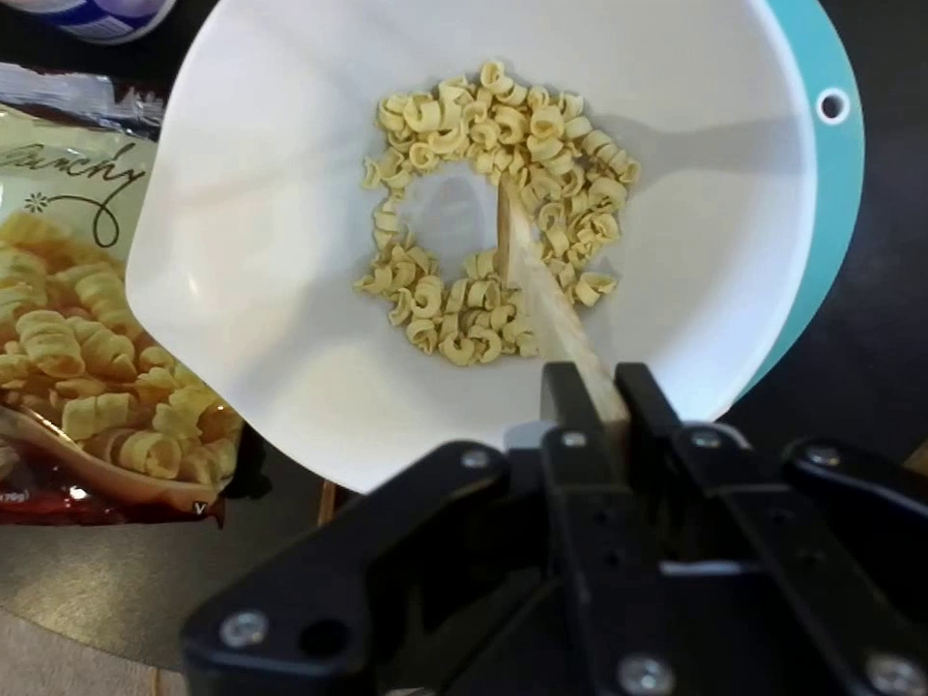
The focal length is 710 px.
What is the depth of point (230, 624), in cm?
8.5
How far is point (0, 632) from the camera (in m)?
1.385
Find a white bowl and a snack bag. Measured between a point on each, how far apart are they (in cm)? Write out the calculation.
White bowl: pixel (253, 235), depth: about 37.7 cm
Snack bag: pixel (77, 433), depth: about 45.9 cm
Difference across the image: about 18.1 cm
Depth difference = 45.9 - 37.7 = 8.2 cm
Total distance = sqrt(difference across the image^2 + depth difference^2) = sqrt(18.1^2 + 8.2^2) = 19.9 cm
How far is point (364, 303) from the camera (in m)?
0.443
